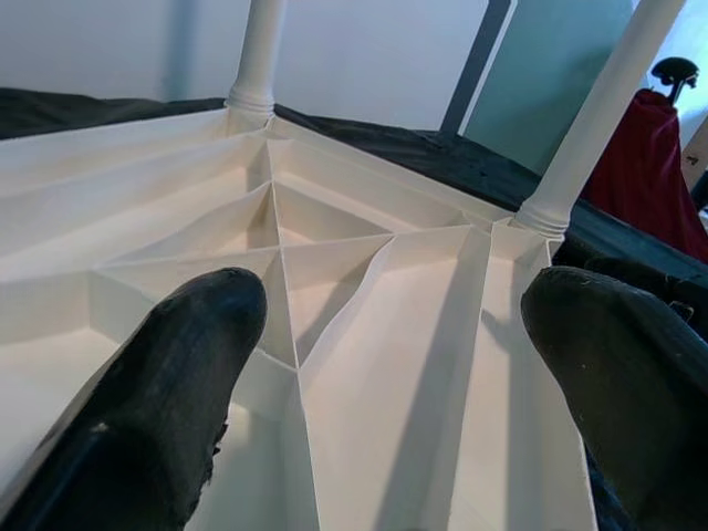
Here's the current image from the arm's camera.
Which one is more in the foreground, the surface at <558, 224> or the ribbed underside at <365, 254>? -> the ribbed underside at <365, 254>
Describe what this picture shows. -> Two black gripper fingers are held over a white, ribbed plastic object with two upright posts, with dark fabric and a pale wall behind it.
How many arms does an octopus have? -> Eight
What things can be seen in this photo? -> A white plastic piece with ribs and two posts, two black gripper fingers, dark fabric, and a dark red cloth are in view.
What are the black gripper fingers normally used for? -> Grasping and holding objects
